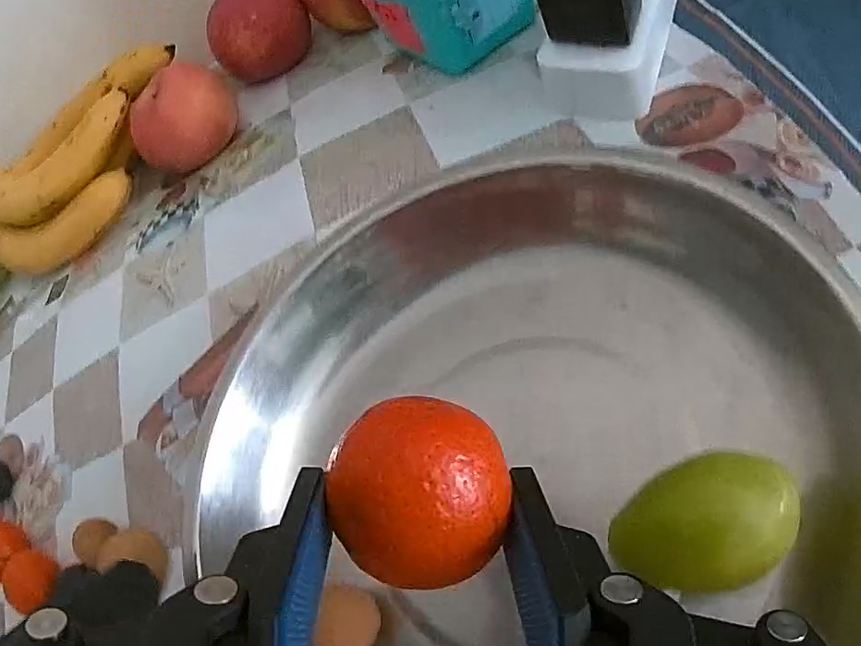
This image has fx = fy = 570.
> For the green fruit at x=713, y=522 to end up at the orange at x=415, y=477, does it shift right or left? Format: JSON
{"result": "left"}
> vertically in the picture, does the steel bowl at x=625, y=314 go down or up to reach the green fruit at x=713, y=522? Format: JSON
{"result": "down"}
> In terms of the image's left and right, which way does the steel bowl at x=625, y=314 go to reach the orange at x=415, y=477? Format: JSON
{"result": "left"}
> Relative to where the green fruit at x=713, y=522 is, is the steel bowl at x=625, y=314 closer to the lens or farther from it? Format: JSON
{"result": "farther"}
